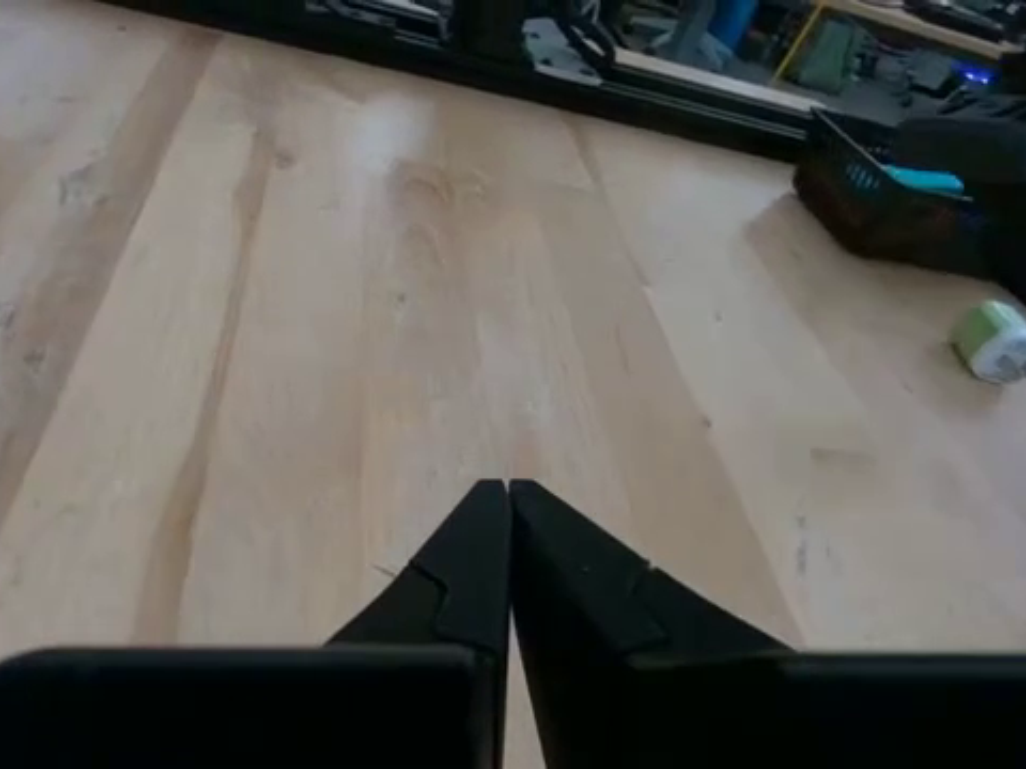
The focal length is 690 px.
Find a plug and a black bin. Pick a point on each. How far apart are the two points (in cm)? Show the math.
Plug: at (995, 340), depth ~ 35.4 cm
Black bin: at (915, 203), depth ~ 41.2 cm
Difference across the image ~ 8.6 cm
Depth difference = 41.2 - 35.4 = 5.8 cm
Distance = sqrt(difference across the image**2 + depth difference**2) = sqrt(8.6**2 + 5.8**2) = 10.4 cm
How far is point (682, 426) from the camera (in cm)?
27.6
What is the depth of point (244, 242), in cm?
28.8
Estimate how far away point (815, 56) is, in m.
3.491
